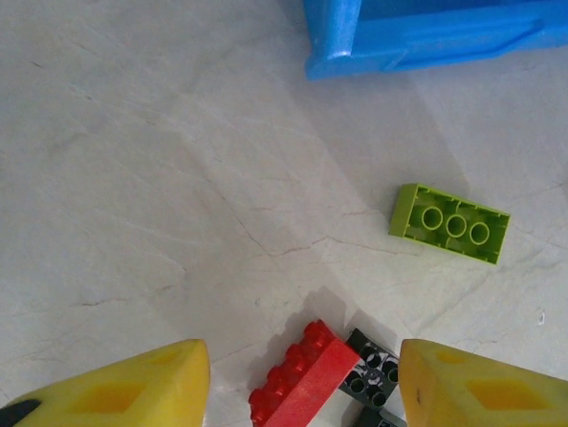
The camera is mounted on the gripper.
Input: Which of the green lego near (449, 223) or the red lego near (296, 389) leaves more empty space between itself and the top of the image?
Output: the red lego
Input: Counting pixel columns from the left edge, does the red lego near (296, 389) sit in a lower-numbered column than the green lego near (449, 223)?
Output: yes
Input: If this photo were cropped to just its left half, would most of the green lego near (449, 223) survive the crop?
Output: no
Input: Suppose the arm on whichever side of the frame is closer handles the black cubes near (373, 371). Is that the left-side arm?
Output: no
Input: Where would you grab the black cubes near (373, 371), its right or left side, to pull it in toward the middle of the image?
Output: left
